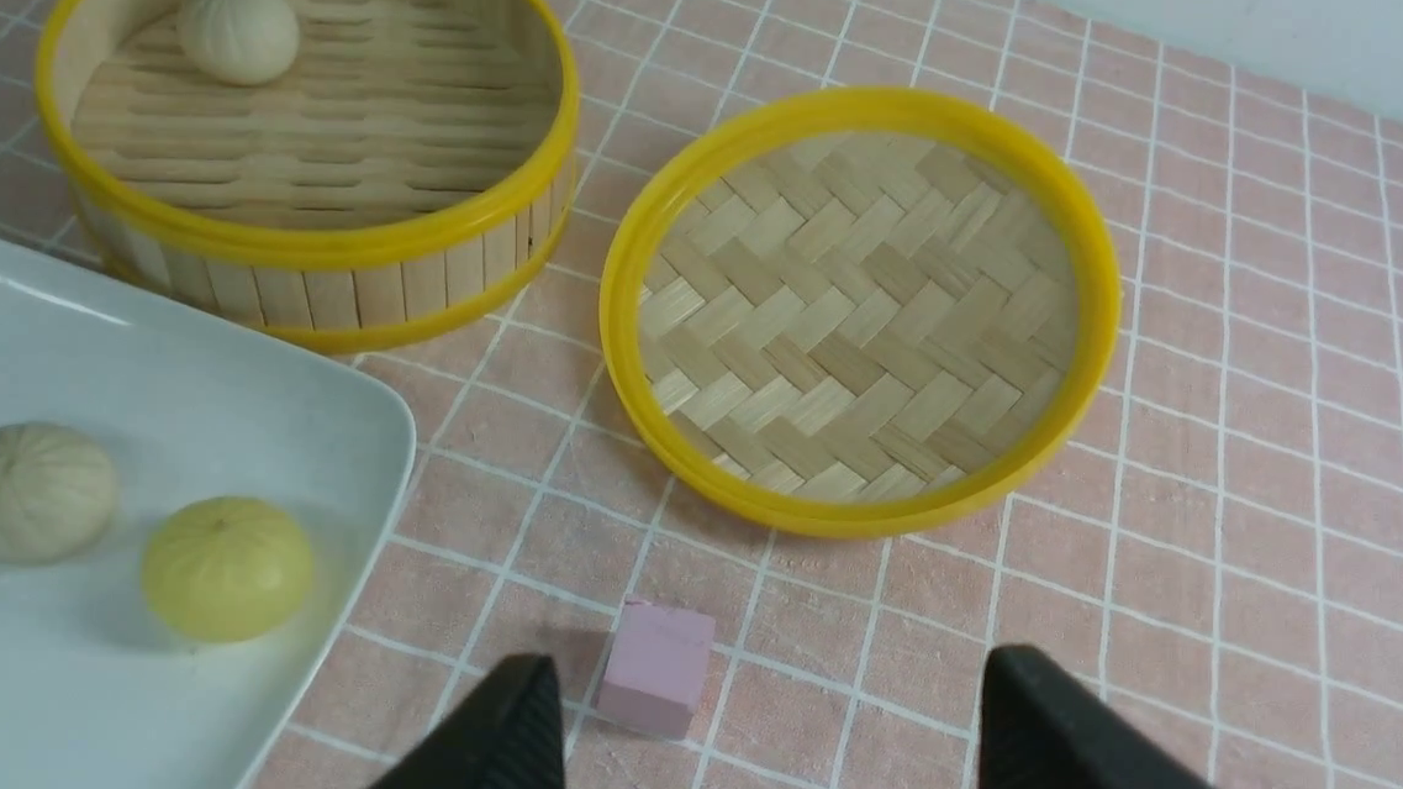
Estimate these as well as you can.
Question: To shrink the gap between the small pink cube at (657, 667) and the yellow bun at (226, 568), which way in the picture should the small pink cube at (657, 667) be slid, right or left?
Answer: left

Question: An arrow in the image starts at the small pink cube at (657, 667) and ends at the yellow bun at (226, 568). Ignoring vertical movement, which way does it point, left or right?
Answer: left

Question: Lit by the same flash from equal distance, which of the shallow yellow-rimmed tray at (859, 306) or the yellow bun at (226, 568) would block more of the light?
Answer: the shallow yellow-rimmed tray

